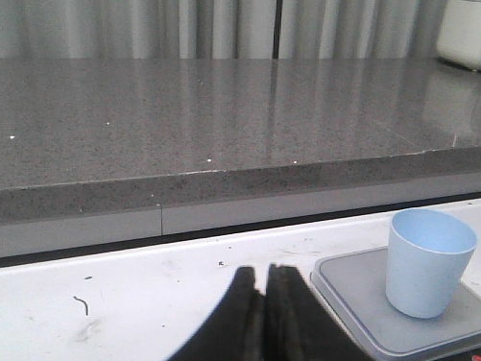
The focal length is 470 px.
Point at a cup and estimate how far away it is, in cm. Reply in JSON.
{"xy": [427, 259], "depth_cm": 39.8}
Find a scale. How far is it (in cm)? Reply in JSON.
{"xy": [455, 357], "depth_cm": 42.2}
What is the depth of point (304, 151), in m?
0.645
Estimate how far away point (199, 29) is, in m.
1.139
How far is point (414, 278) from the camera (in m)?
0.415
